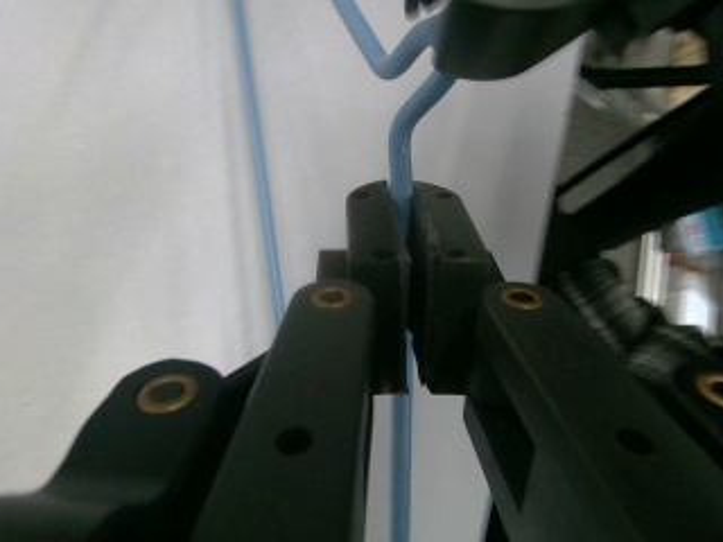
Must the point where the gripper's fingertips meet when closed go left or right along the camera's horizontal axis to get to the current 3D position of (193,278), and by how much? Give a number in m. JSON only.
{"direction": "left", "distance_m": 0.070}

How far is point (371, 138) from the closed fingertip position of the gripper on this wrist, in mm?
138

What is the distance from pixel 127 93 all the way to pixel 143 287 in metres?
0.08

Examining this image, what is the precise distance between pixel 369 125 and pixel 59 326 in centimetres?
15.4

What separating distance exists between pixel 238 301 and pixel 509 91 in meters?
0.19

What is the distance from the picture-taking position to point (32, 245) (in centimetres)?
16.9

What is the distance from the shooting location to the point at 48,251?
0.558 ft

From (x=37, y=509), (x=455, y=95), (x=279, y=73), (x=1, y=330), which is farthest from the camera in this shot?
(x=455, y=95)

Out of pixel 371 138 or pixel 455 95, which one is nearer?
pixel 371 138

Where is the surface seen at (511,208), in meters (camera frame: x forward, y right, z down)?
(0.258, 0.079, -0.033)

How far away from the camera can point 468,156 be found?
25.4 centimetres

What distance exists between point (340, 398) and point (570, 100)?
296 millimetres

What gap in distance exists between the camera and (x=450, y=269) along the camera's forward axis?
8.7 cm

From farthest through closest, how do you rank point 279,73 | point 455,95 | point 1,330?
point 455,95 > point 279,73 > point 1,330

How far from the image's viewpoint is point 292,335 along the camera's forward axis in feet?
0.24

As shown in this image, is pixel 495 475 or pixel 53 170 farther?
pixel 53 170

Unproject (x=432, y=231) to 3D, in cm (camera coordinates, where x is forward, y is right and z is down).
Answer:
(9.8, 1.4, -0.8)

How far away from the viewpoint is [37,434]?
157 mm

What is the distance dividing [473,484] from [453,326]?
153 mm

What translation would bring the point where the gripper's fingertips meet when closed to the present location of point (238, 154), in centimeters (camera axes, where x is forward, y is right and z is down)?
(9.8, -5.8, -4.4)

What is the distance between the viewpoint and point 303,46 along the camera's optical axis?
0.754 ft

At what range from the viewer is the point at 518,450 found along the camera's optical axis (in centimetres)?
7.5

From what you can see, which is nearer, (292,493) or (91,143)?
(292,493)

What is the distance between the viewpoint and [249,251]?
0.20 meters

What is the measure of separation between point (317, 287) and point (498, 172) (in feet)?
0.66

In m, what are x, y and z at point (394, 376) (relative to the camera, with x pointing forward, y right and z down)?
(0.092, 0.006, 0.020)

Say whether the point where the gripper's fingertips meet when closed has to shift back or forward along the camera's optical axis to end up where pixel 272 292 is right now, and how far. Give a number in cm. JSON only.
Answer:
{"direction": "forward", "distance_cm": 9.0}
